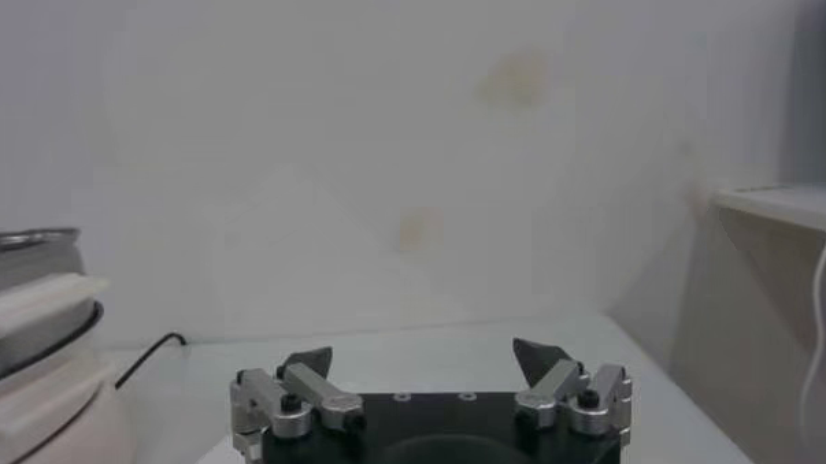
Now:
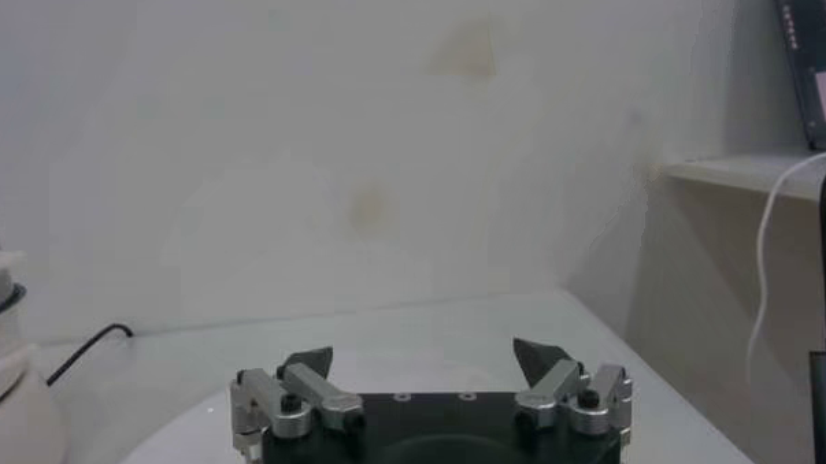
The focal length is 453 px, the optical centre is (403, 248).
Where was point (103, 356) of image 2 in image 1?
[161, 363]
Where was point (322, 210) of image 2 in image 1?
[367, 232]
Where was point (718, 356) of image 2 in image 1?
[769, 391]
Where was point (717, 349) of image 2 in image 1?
[767, 384]
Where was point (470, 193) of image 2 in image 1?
[512, 219]
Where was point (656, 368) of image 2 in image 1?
[701, 400]
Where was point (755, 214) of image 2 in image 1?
[811, 248]
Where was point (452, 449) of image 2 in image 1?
on the gripper
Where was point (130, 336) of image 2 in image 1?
[184, 344]
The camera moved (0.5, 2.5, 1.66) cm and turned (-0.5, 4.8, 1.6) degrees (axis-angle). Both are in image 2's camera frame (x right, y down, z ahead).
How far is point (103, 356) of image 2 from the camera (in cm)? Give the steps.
Match in image 1: (161, 363)
Lens distortion: small
Corrected for the turn = (161, 363) rotated by (0.5, -4.8, -1.6) degrees = (114, 372)
Disparity in y = 372 - 356 = 16 px
Pixels from centre = 372 - 248 = 124 px
Depth = (focal length · move down - pixels from centre · move ahead) / disparity = (453 · 2.5 - 124 · 1.66) / 16 = (1132.5 - 205.84) / 16 = 926.66 / 16 = 57.9 cm
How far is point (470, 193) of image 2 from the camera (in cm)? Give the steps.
Match in image 1: (512, 219)
Lens distortion: small
Corrected for the turn = (512, 219) rotated by (0.5, -4.8, -1.6) degrees = (472, 213)
Disparity in y = 213 - 193 = 20 px
Pixels from centre = 213 - 248 = -35 px
Depth = (focal length · move down - pixels from centre · move ahead) / disparity = (453 · 2.5 - (-35) · 1.66) / 20 = (1132.5 - (-58.1)) / 20 = 1190.6 / 20 = 59.5 cm
